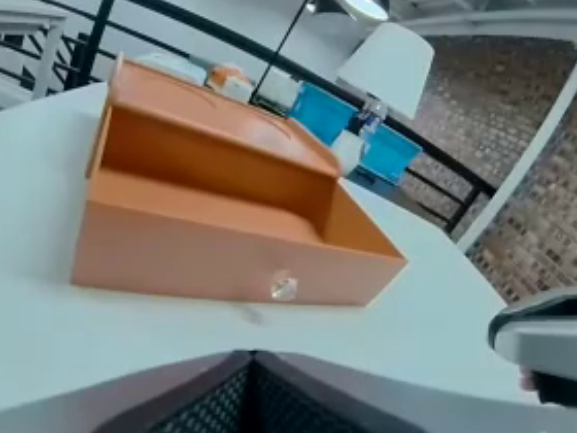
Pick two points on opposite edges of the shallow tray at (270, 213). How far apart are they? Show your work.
Physical size ≈ 25.2 cm
Edge pixels: (89, 170), (368, 215)
Apparent size = √((368 − 89)² + (215 − 170)²) = 283 px
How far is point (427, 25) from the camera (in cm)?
376.9
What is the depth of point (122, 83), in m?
0.241
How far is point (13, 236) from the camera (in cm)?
15.2
